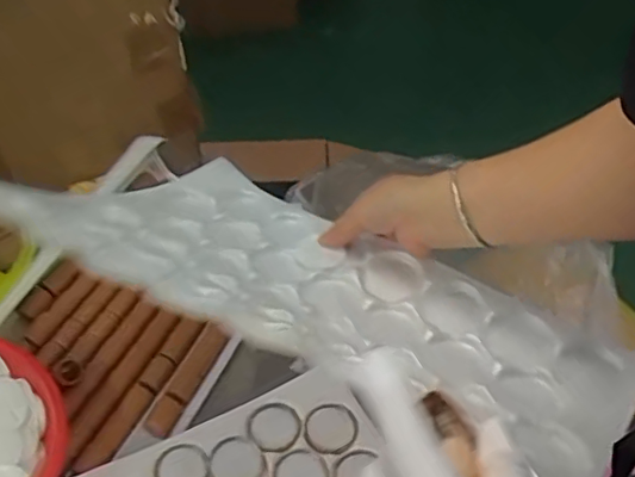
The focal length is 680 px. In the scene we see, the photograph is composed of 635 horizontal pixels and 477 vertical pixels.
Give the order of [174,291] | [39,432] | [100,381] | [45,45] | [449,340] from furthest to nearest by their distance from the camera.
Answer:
[45,45] → [100,381] → [39,432] → [449,340] → [174,291]

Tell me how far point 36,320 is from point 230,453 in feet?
0.91

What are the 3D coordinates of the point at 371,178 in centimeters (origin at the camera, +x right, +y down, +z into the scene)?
(8.6, -9.7, 110.6)

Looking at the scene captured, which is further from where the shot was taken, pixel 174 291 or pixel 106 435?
pixel 106 435

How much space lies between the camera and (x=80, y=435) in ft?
2.13

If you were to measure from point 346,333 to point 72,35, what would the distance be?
515mm

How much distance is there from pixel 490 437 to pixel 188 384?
1.399 feet

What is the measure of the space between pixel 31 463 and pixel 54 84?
18.13 inches

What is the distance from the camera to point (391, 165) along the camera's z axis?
118.2 centimetres

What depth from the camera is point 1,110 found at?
2.744ft

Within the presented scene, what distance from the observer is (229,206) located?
25.97 inches

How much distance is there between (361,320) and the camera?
549 millimetres

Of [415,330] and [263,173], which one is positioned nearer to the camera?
[415,330]

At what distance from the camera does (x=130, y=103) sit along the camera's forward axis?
2.812 ft

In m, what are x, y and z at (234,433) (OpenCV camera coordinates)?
(-0.079, 0.185, 0.637)

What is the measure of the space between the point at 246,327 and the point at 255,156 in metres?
1.05

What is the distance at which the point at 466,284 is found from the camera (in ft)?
1.88

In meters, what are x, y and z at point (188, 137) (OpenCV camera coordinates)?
(-0.178, -0.139, 0.937)

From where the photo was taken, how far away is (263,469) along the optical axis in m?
0.62

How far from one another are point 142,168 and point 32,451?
37.8 centimetres

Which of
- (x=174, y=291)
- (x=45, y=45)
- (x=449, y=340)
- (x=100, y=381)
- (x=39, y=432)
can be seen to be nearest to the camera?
(x=174, y=291)

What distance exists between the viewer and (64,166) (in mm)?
975
